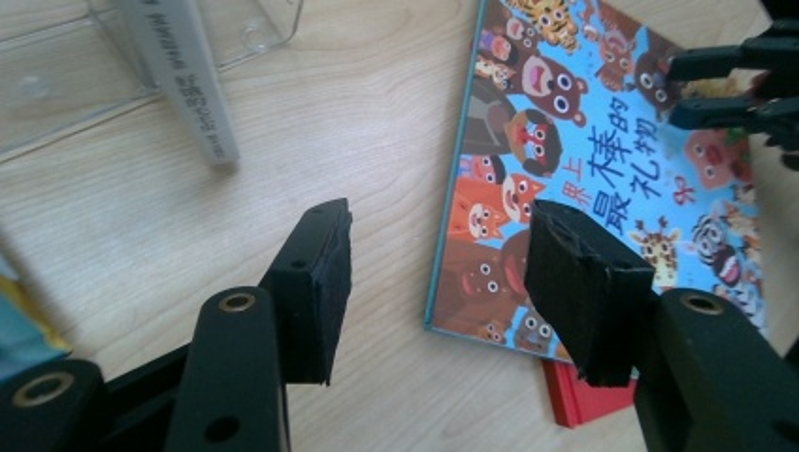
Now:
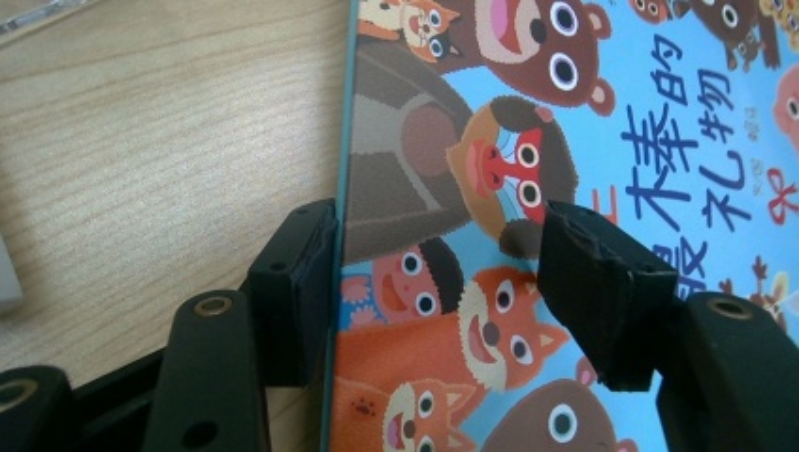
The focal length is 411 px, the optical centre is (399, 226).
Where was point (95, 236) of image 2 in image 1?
[260, 144]
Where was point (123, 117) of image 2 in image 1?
[275, 98]
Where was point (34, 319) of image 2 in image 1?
[235, 171]
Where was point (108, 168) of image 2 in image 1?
[267, 117]
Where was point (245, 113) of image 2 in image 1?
[325, 102]
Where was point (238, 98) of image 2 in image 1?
[322, 95]
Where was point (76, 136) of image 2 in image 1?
[256, 103]
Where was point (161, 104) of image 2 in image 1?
[290, 94]
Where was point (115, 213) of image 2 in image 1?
[268, 136]
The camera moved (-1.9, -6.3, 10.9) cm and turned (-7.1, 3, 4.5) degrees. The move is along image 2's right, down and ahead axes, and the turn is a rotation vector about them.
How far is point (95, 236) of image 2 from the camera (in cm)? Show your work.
In image 1: (260, 144)
Lens distortion: small
Without the rotation = (260, 144) rotated by (7.1, -3, -4.5) degrees = (222, 100)
Disparity in y = 100 − 236 = -136 px
Pixels from centre = 100 − 226 = -126 px
Depth = (focal length × move down − pixels from centre × move ahead) ÷ disparity = (411 × (-6.3) − (-126) × 10.9) ÷ (-136) = (-2589.3 − (-1373.4)) ÷ (-136) = -1215.9 ÷ (-136) = 8.9 cm
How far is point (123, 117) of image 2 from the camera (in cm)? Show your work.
In image 1: (275, 98)
Lens distortion: small
Without the rotation = (275, 98) rotated by (7.1, -3, -4.5) degrees = (232, 49)
Disparity in x = 232 − 123 = 109 px
Pixels from centre = 232 − 399 = -167 px
Depth = (focal length × move right − pixels from centre × move ahead) ÷ disparity = (411 × (-1.9) − (-167) × 10.9) ÷ 109 = (-780.9 − (-1820.3)) ÷ 109 = 1039.4 ÷ 109 = 9.5 cm
